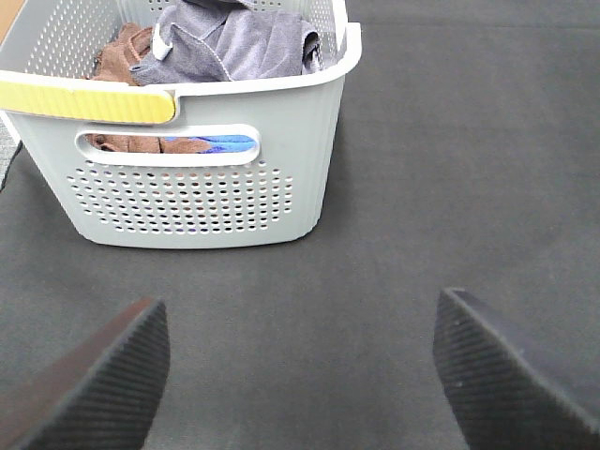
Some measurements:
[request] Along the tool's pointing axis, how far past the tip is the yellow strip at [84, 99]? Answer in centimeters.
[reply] 18 cm
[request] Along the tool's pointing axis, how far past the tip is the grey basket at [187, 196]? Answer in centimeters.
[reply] 25 cm
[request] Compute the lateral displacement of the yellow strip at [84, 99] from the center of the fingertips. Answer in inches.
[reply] 5 in to the left
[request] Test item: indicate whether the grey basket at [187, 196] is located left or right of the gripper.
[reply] left
